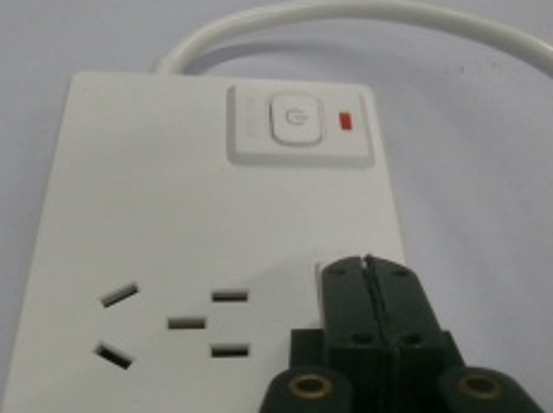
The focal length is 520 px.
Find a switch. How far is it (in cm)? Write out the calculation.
Position in the image: (294, 106)
Edge pixels: (272, 120), (320, 120)
Size in pixels = 320 - 272 = 48 px
True size: about 1.3 cm
Depth = focal length * true size / size in pixels = 520 * 1.3 / 48 = 14.1 cm
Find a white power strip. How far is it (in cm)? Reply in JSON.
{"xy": [219, 188], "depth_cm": 12.7}
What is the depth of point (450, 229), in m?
0.161
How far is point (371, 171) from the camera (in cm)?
13.6
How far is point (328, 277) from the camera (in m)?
0.107
